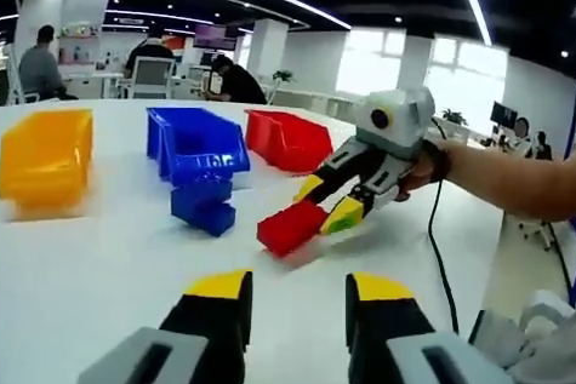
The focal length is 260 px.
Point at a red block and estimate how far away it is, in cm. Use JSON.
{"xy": [285, 231], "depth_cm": 21.4}
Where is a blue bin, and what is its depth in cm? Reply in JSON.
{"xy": [195, 144], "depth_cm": 43.0}
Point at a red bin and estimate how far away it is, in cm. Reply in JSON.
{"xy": [279, 129], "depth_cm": 42.6}
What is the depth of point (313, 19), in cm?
507.2
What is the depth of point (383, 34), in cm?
454.8
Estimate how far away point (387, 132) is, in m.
0.268
